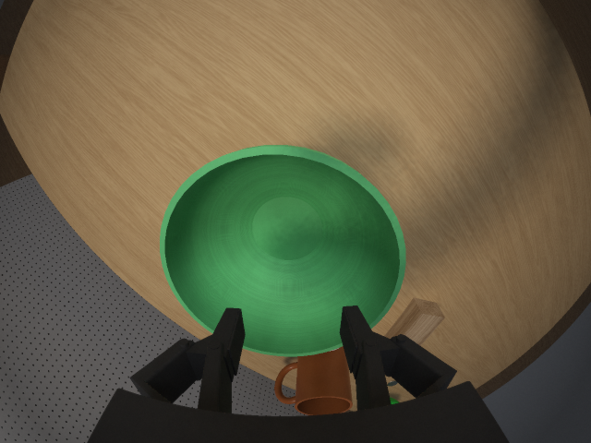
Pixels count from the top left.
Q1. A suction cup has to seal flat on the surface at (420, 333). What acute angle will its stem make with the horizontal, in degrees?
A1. 90°

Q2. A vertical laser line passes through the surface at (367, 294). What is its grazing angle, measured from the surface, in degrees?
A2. 14°

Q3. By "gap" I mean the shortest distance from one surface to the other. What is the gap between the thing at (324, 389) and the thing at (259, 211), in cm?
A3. 6.9 cm

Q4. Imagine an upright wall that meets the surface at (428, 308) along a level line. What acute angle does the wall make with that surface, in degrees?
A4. 0°

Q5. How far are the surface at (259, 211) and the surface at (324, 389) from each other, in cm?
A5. 20.6 cm

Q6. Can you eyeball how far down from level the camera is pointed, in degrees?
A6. 66°

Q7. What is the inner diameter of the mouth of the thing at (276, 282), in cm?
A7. 17.1 cm

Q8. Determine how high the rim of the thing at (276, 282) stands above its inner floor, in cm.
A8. 8.3 cm

